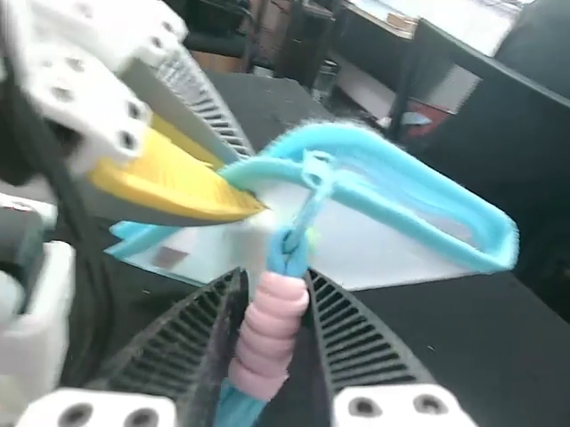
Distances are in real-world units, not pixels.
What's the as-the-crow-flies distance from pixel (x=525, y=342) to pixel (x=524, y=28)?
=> Roughly 0.648 meters
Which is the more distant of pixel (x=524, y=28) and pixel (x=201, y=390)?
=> Pixel (x=524, y=28)
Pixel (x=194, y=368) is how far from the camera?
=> Roughly 0.087 meters
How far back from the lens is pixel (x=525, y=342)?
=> Roughly 0.388 meters
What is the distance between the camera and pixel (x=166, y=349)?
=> Roughly 0.090 meters
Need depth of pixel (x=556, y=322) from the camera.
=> Roughly 0.427 meters
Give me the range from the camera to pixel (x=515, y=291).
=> Roughly 0.447 meters
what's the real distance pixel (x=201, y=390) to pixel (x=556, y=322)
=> Roughly 0.466 meters
